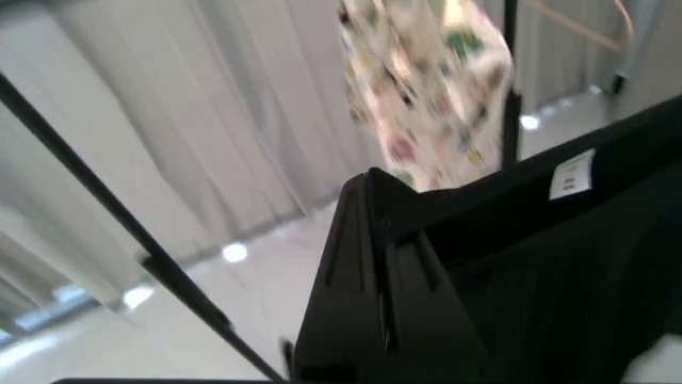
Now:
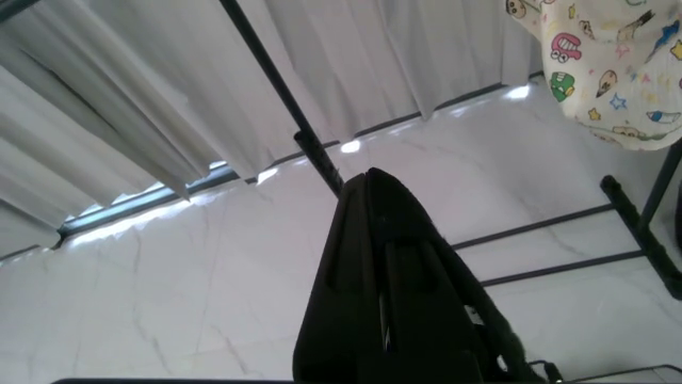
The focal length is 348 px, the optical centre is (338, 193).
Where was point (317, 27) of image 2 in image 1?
[185, 136]
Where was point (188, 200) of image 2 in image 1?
[27, 343]
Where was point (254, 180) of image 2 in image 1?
[121, 305]
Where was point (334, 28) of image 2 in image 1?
[203, 136]
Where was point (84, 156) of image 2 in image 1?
out of view
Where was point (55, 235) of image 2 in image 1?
out of view
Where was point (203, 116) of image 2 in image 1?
[47, 237]
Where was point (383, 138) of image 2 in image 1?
[267, 238]
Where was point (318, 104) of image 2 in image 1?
[193, 210]
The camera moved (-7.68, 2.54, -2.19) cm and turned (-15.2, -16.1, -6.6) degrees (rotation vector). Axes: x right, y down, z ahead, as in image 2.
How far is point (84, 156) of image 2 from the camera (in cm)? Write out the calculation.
Same point in image 1: out of view, so can't triangulate
Depth ≈ 179.9 cm
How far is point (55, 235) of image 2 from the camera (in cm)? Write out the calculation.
Same point in image 1: out of view, so can't triangulate
Depth ≈ 221.8 cm
